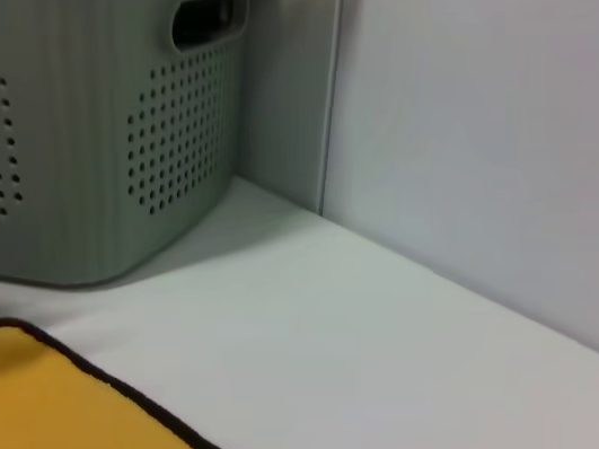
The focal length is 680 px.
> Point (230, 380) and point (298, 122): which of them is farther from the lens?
Point (298, 122).
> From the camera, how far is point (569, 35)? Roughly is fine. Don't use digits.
Thirty-eight centimetres.
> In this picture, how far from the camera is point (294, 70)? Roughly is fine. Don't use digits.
Fifty-four centimetres.
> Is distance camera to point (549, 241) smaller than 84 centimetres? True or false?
True.
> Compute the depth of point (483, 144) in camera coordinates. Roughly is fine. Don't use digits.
Forty-four centimetres.
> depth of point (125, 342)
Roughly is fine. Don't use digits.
Forty centimetres.
